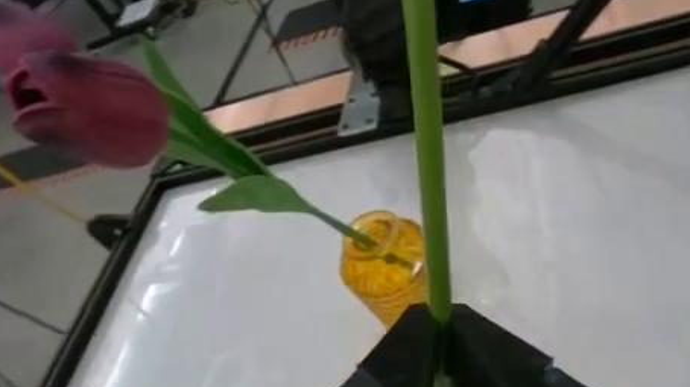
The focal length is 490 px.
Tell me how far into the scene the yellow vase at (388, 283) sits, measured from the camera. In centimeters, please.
Around 35.3 centimeters

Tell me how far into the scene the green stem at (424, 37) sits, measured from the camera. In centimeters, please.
Around 7.8 centimeters

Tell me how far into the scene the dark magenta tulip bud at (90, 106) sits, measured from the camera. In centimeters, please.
Around 15.0 centimeters

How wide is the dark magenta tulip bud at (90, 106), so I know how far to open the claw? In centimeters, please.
Around 3.2 centimeters

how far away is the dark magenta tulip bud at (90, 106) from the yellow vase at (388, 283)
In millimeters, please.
Around 233 millimeters

